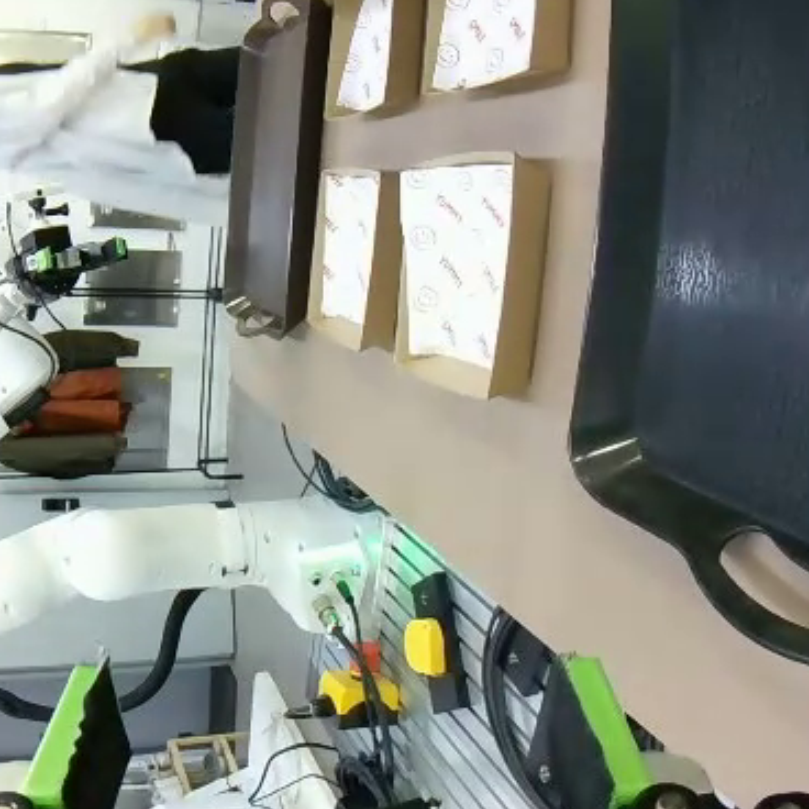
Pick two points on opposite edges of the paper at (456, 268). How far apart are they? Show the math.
Real size ≈ 12.8 cm
Edge pixels: (456, 168), (456, 357)
Apparent size = 357 - 168 = 189 px
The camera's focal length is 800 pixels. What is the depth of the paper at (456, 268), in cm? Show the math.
Distance from the camera = focal length · real size / apparent size = 800 · 12.8 / 189 = 54.2 cm
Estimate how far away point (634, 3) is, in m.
0.318
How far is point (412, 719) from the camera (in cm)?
92.4
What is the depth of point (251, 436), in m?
4.262
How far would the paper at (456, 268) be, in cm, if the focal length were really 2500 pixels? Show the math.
Distance from the camera = focal length · real size / apparent size = 2500 · 12.8 / 189 = 169.3 cm
